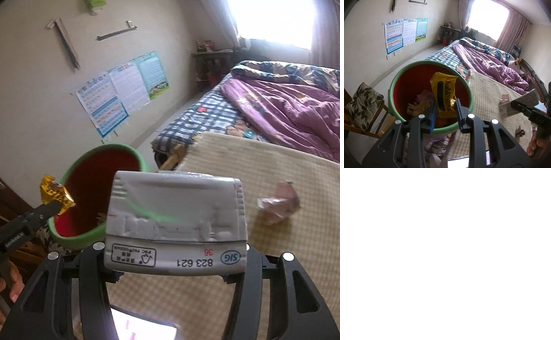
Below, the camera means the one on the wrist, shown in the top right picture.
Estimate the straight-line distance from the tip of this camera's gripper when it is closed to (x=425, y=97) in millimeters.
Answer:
223

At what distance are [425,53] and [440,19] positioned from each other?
1.237 meters

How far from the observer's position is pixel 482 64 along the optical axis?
113.6cm

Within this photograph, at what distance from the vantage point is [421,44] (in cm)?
183.5

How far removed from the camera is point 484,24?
1.962m

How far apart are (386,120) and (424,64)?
96.0 centimetres

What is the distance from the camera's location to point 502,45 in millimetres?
2044

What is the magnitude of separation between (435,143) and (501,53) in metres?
2.049

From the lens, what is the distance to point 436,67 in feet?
0.944

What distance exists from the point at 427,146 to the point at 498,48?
304.1 centimetres

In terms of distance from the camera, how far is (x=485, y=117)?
0.235 metres

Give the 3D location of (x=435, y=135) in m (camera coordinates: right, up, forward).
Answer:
(-0.022, -0.102, 0.123)

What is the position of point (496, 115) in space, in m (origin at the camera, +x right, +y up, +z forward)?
(0.197, -0.136, 0.248)

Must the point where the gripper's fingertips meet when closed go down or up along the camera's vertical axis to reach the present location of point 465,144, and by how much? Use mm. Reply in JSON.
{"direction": "down", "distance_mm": 137}

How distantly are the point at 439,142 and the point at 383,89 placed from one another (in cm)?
117.9

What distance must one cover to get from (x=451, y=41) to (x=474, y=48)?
1343mm

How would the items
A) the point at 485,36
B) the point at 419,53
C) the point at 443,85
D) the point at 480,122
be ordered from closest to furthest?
the point at 480,122 → the point at 443,85 → the point at 419,53 → the point at 485,36

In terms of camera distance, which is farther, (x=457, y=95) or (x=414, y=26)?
(x=414, y=26)

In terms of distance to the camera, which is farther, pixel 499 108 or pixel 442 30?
pixel 442 30

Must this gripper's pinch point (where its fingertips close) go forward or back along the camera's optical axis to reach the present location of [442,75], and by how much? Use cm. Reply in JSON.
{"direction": "back", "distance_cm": 2.1}

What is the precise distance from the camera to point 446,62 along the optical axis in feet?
3.334

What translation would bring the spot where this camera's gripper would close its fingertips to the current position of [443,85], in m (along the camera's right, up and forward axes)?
(-0.004, 0.029, -0.027)

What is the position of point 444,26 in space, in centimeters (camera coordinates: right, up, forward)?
(-7.4, 186.6, 223.9)

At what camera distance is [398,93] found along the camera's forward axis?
0.688ft

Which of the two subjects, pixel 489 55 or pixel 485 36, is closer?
pixel 489 55

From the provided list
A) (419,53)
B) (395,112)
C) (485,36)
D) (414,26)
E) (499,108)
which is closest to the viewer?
(395,112)

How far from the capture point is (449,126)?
0.135 m
